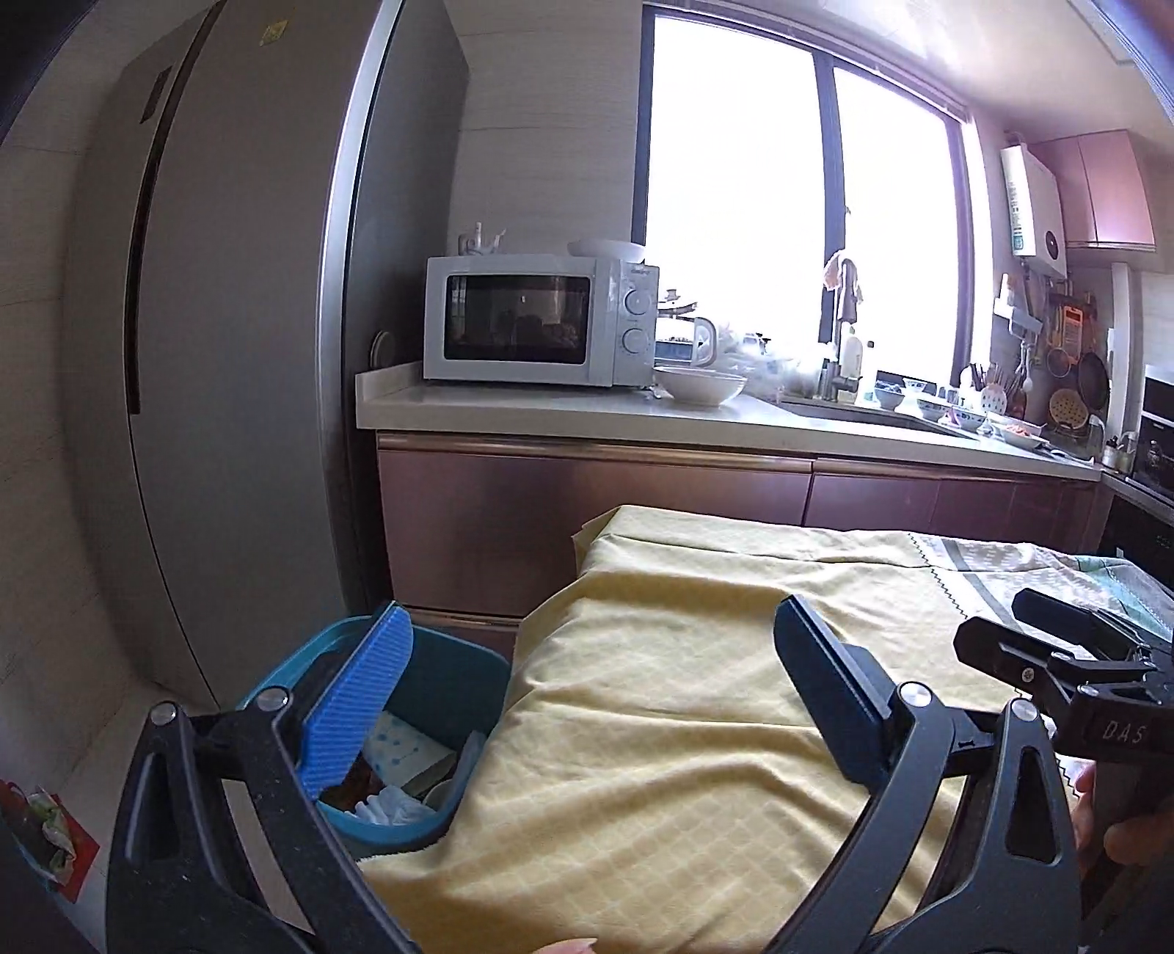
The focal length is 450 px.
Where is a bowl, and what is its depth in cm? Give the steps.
Location: (701, 384)
Edges: (656, 382), (740, 393)
Size in pixels = sqrt((740 - 656)^2 + (393 - 382)^2) = 85 px
True size ≈ 16.3 cm
Depth = focal length * true size / size in pixels = 450 * 16.3 / 85 = 86.3 cm
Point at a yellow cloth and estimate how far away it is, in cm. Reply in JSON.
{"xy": [698, 660], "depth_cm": 27.3}
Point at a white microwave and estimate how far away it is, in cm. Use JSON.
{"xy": [534, 318], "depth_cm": 80.4}
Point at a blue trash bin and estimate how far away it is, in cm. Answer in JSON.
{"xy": [448, 679], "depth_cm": 34.8}
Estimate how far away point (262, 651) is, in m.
0.666
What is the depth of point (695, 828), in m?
0.153
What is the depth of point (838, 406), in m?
1.143
